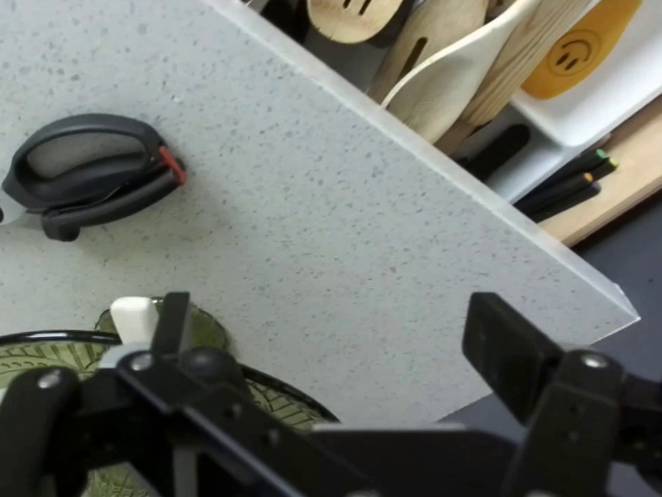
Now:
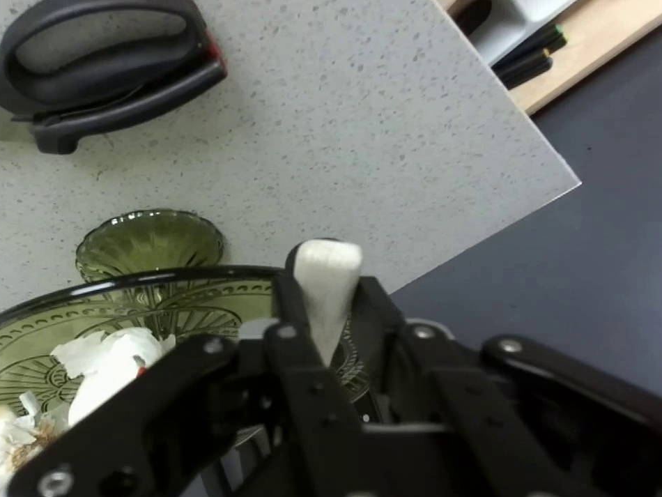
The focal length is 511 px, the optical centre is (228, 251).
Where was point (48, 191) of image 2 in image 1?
[66, 272]
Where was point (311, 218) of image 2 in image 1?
[312, 323]
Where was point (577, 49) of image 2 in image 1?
[626, 174]
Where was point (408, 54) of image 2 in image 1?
[365, 171]
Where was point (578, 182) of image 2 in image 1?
[636, 317]
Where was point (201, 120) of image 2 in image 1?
[182, 221]
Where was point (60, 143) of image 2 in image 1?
[60, 232]
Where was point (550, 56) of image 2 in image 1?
[597, 180]
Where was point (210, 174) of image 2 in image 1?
[200, 270]
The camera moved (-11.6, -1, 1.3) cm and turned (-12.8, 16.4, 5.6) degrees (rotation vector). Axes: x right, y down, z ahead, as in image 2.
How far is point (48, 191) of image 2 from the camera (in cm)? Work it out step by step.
Same point in image 1: (66, 272)
Lens distortion: small
Without the rotation = (66, 272) rotated by (12.8, -16.4, -5.6) degrees = (-123, 177)
Shift in x = -123 - 48 = -171 px
Pixels from centre = -123 - 228 = -351 px
Depth = (focal length * move right - pixels from centre * move ahead) / shift = (511 * (-11.6) - (-351) * 1.3) / (-171) = (-5927.6 - (-456.3)) / (-171) = -5471.3 / (-171) = 32.0 cm
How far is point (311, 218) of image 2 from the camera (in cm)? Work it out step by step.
Same point in image 1: (312, 323)
Lens distortion: small
Without the rotation = (312, 323) rotated by (12.8, -16.4, -5.6) degrees = (165, 206)
Shift in x = 165 - 311 = -146 px
Pixels from centre = 165 - 228 = -63 px
Depth = (focal length * move right - pixels from centre * move ahead) / shift = (511 * (-11.6) - (-63) * 1.3) / (-146) = (-5927.6 - (-81.9)) / (-146) = -5845.7 / (-146) = 40.0 cm
